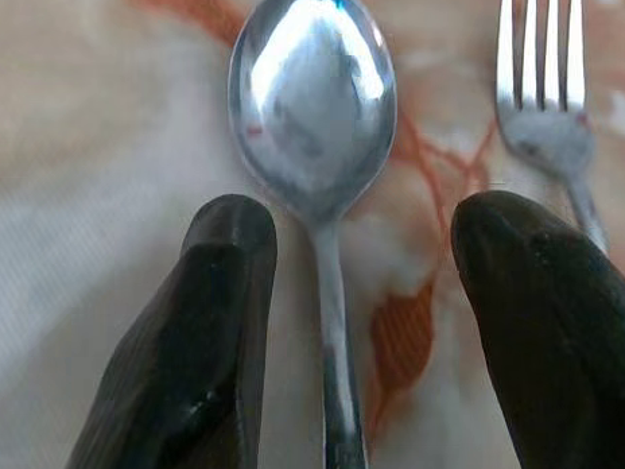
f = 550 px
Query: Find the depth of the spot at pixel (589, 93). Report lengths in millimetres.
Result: Approximately 149 millimetres.
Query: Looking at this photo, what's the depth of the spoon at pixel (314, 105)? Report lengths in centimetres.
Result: Approximately 12.0 centimetres.
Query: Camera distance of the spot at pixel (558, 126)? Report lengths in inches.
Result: Approximately 5.6 inches.
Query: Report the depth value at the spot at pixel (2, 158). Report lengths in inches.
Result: Approximately 4.7 inches.
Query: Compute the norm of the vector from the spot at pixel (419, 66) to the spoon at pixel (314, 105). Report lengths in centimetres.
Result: Approximately 4.3 centimetres.
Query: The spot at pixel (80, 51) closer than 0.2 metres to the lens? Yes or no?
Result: Yes.
